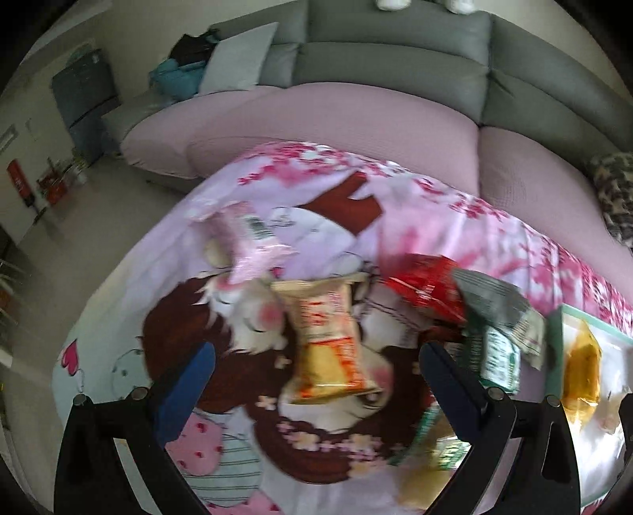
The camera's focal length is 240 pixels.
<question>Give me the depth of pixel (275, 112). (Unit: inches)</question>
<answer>Maybe 20.8 in.</answer>
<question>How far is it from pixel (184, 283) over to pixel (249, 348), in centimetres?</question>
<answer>About 10.3 cm.</answer>
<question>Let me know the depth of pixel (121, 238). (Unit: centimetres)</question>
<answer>Approximately 105.8 cm.</answer>
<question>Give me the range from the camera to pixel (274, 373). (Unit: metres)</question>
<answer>Approximately 0.183 m.</answer>
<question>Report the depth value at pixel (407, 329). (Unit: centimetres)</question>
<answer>About 19.5 cm.</answer>
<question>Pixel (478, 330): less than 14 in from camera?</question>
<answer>yes</answer>
